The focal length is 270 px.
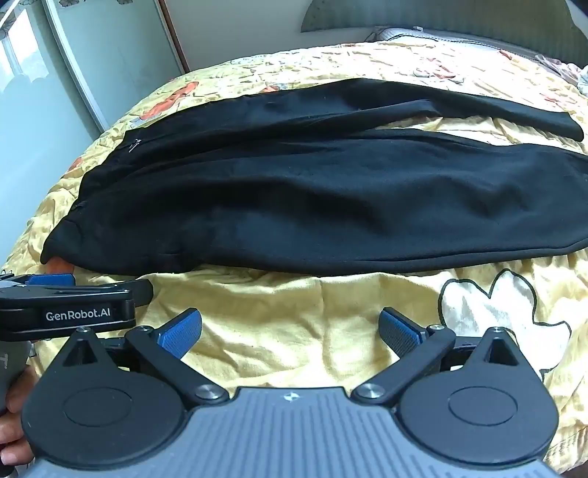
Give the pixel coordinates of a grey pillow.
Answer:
[459, 40]

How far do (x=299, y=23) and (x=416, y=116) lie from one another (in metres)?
1.436

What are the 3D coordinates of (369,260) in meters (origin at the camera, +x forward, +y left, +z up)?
(0.174, -0.052, -0.010)

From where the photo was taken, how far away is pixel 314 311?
6.56 inches

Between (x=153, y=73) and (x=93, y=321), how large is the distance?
149.8cm

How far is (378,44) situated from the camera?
0.503m

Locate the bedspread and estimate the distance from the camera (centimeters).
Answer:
(294, 313), 16.8 centimeters

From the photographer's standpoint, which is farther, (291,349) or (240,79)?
(240,79)

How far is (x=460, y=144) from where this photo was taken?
0.225m

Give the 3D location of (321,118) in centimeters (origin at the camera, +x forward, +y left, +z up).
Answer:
(27.0, -3.3, 13.5)

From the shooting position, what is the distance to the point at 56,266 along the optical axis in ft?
0.768

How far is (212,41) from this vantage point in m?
1.306

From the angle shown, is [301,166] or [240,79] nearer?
[301,166]

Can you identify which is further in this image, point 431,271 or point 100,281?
point 100,281

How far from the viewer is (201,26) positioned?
1.215 m

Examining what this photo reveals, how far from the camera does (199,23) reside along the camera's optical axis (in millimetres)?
1197

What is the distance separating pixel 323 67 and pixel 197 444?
20.41 inches

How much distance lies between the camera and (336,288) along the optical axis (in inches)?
6.57

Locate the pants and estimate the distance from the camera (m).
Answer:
[312,199], 0.211 m

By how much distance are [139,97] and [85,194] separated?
1061 millimetres
